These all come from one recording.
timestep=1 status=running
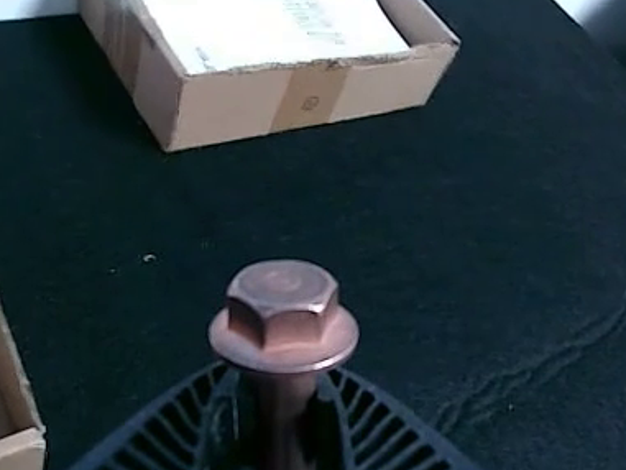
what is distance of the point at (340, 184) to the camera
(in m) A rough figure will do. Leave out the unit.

0.42

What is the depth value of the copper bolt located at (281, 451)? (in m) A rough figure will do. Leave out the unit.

0.12

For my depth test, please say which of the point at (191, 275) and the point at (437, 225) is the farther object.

point at (437, 225)

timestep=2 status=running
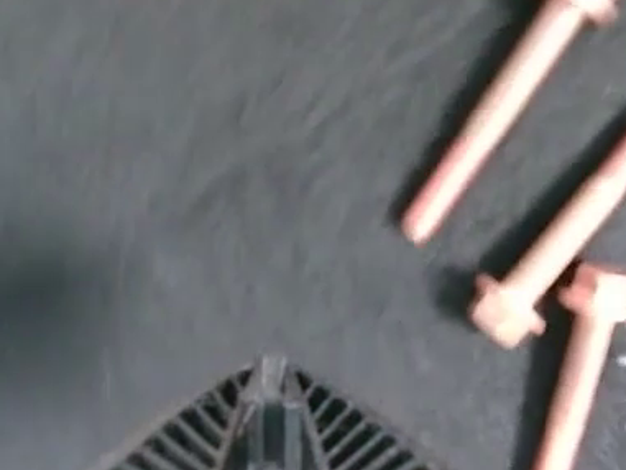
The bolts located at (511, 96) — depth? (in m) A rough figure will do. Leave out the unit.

0.18

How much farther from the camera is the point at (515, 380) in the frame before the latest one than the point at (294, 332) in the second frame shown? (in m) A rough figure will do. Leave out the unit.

0.17

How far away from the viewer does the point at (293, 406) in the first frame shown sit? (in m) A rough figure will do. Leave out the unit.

0.11

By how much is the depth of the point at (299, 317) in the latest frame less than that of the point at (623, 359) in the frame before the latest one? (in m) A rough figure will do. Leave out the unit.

0.20

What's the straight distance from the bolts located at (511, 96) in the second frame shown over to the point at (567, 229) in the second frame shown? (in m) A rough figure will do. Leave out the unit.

0.03

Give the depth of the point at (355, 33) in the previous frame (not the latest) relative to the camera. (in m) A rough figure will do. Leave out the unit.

0.45

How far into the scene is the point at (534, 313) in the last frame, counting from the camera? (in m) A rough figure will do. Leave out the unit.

0.18

